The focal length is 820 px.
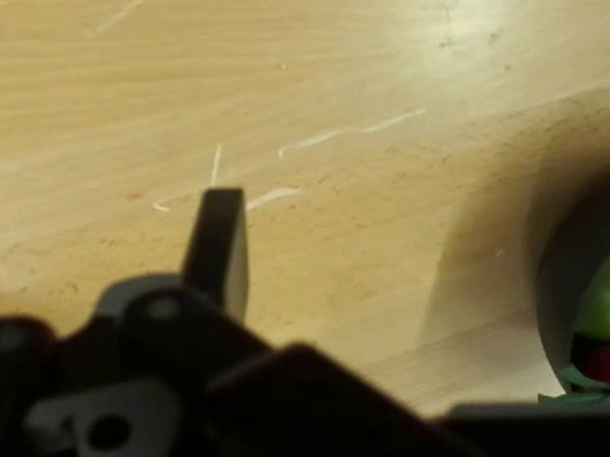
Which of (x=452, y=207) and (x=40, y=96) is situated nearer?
(x=40, y=96)

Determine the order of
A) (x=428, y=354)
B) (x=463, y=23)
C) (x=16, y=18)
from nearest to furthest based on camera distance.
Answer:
1. (x=16, y=18)
2. (x=463, y=23)
3. (x=428, y=354)

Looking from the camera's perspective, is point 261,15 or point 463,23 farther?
point 463,23

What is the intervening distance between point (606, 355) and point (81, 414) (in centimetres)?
39.4

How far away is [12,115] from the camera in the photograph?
12.96 inches

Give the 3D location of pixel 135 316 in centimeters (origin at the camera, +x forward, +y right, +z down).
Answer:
(11.1, -2.3, 1.2)

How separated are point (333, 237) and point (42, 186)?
0.139m

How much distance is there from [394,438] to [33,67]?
0.280 metres

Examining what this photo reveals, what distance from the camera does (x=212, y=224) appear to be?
0.139 meters

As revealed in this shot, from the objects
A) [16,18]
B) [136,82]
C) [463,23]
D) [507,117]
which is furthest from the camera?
[507,117]

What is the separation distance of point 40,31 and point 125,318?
0.238 meters

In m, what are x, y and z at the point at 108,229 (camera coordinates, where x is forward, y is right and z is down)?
(0.364, -0.086, 0.000)

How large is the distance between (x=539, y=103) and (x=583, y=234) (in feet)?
0.240

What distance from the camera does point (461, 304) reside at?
1.496 feet

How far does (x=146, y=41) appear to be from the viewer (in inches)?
13.14

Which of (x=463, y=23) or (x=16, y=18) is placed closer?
(x=16, y=18)

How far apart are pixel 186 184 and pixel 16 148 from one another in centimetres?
7.2

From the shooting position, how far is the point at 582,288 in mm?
409

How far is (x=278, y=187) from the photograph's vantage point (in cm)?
38.4

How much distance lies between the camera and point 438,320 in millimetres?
455

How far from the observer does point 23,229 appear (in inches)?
13.82

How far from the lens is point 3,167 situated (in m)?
0.337

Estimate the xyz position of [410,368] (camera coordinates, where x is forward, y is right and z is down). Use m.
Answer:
(0.463, 0.060, 0.079)
